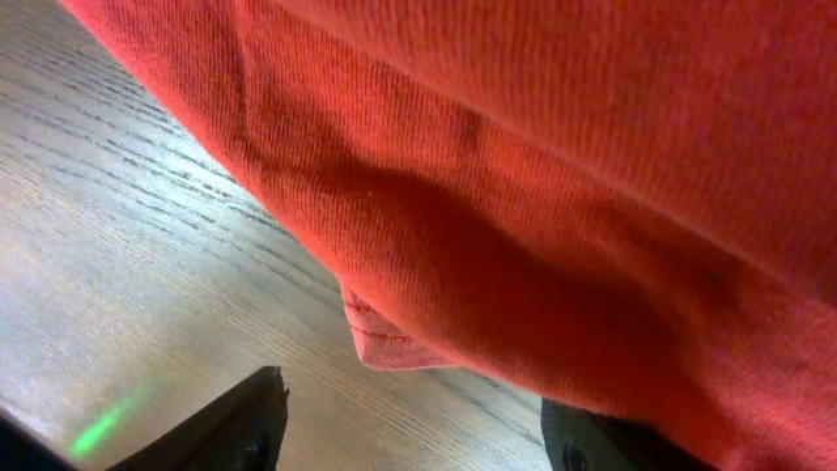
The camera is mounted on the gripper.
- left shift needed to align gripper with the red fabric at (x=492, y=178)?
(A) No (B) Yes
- A
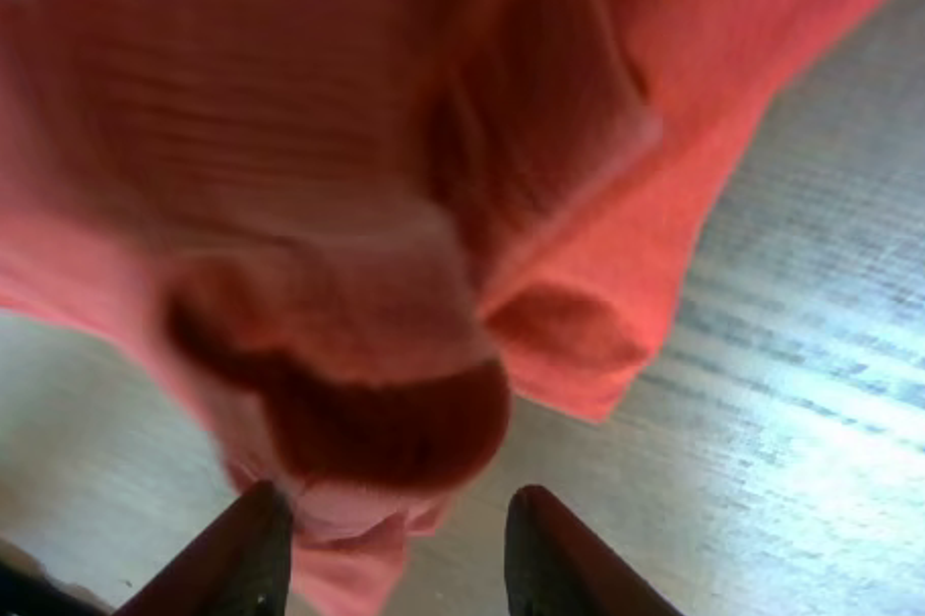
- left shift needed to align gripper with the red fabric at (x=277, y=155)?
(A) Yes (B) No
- A
